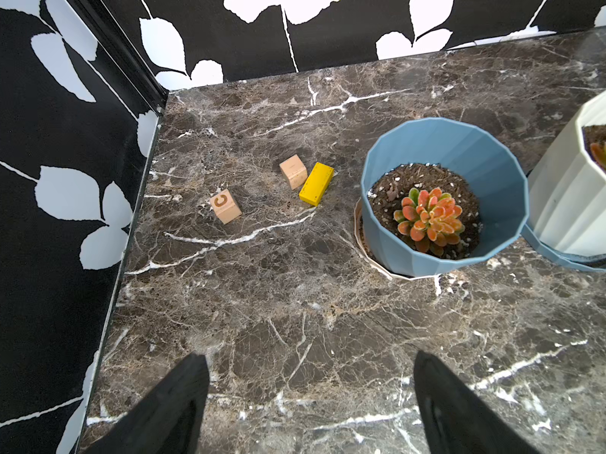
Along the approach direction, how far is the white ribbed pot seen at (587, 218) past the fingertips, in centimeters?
That'd be 14.8 centimeters.
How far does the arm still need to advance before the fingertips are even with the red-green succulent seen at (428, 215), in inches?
The red-green succulent seen at (428, 215) is 6.1 inches ahead.
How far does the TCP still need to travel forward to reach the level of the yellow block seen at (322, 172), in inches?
Estimated 11.8 inches.
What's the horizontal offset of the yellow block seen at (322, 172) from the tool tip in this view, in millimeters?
Should be 18 millimeters right.
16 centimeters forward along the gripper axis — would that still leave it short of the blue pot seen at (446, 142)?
yep
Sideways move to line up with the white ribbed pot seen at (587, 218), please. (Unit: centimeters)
Roughly 25.7 centimeters right.
